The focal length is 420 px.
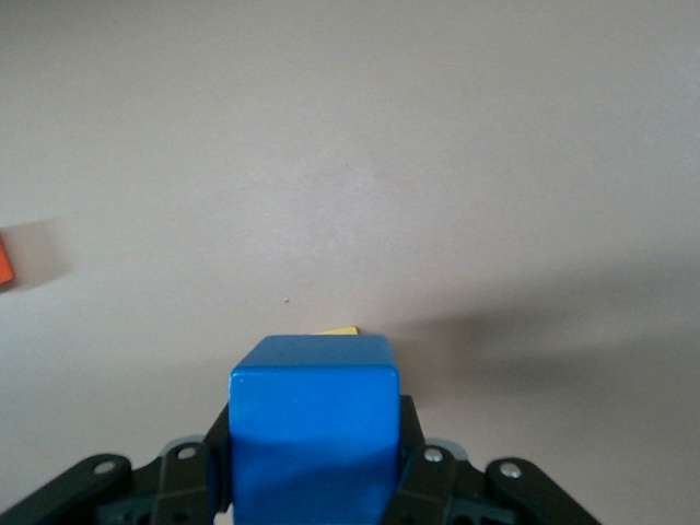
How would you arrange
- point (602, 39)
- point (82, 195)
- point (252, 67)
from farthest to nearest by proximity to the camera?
point (82, 195)
point (252, 67)
point (602, 39)

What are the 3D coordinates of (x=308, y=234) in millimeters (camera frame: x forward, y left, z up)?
(330, 34, 23)

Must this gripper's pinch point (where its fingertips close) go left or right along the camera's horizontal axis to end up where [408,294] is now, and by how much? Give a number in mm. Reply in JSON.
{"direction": "right", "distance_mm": 53}

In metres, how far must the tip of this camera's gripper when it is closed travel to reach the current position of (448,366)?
0.17

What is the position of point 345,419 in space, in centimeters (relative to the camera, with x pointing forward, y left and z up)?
(12.1, 0.2, -4.5)

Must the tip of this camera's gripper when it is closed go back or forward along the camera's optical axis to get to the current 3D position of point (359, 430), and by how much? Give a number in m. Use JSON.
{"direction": "back", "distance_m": 0.043}

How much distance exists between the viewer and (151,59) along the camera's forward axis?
0.34m

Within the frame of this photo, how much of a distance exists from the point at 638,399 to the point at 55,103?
1.708 feet

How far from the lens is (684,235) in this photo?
0.28 metres

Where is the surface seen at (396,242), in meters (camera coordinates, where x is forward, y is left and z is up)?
(0.318, -0.033, 0.016)

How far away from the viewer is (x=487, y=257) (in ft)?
1.01

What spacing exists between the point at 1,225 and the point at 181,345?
20.5 cm

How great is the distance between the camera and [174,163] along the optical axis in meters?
0.35

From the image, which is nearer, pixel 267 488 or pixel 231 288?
pixel 267 488

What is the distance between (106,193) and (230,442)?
1.029 ft

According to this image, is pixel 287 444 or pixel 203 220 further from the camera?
pixel 203 220

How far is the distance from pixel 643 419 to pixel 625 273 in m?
0.10

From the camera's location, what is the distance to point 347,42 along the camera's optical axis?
316 millimetres

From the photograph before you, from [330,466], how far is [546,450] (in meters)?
0.25

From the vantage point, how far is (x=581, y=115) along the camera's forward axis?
0.29 meters

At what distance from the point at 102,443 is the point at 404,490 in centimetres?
38.3

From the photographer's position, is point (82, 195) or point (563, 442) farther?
point (82, 195)

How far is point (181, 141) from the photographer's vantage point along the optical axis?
345mm

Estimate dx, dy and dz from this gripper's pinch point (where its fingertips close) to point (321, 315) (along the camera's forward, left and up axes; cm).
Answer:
(16.8, 1.4, 2.0)

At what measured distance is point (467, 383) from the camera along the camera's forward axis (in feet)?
1.03

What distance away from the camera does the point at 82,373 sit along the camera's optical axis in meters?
0.38

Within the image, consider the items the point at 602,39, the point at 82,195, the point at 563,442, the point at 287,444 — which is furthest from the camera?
the point at 82,195
